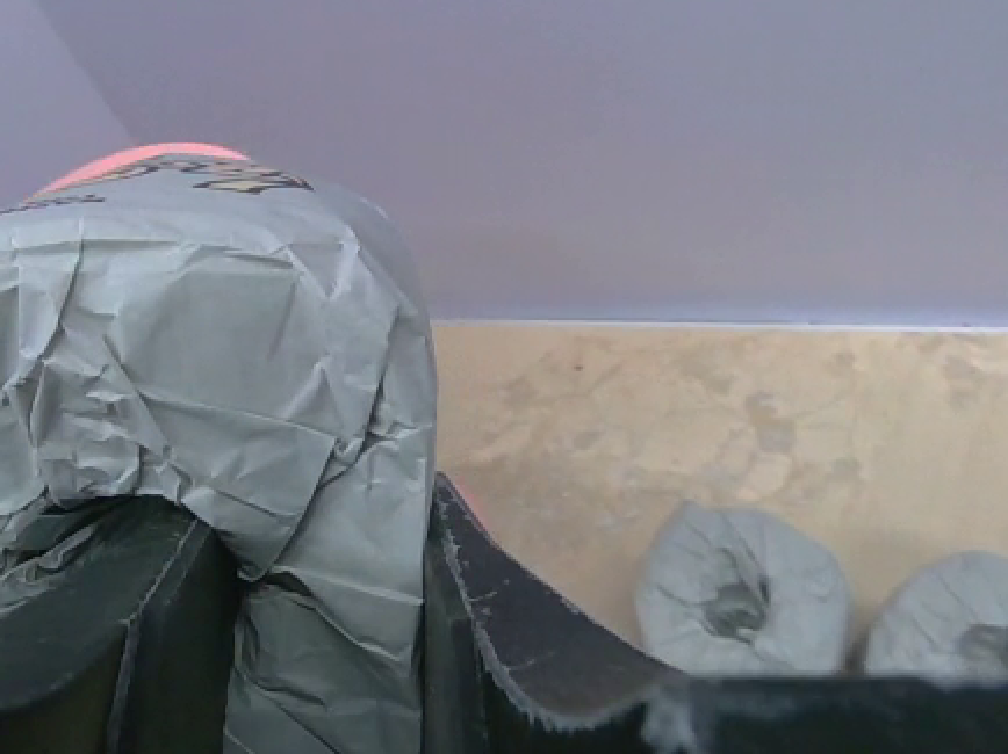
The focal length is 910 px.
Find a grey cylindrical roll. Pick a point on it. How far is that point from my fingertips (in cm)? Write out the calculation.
Where the fingertips would meet: pixel (327, 484), depth ≈ 14.8 cm
Grey cylindrical roll: pixel (742, 595), depth ≈ 45.8 cm
Forward = object depth − fingertip depth = 45.8 − 14.8 = 31.0 cm
Right of the fingertips ≈ 19.4 cm
Down from the fingertips ≈ 10.8 cm
Total distance = √(forward² + right² + down²) = √(31.0² + 19.4² + 10.8²) = 38.1 cm
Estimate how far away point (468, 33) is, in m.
0.519
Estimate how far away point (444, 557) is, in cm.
10.2
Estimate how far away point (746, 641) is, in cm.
44.3
